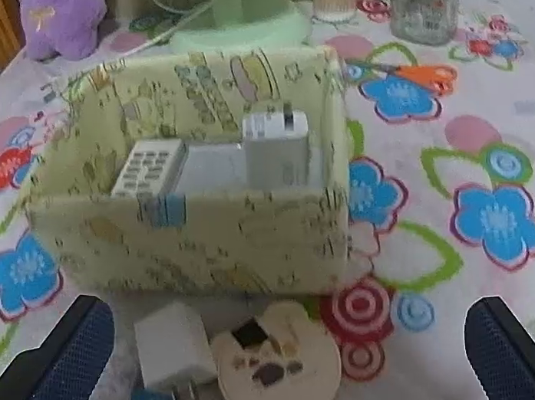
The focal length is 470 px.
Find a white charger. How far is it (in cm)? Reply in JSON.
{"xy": [276, 140], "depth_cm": 33.6}
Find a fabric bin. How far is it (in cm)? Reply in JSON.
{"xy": [238, 240], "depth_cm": 26.3}
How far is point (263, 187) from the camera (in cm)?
36.5
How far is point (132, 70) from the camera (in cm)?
36.5
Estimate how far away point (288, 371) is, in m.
0.266
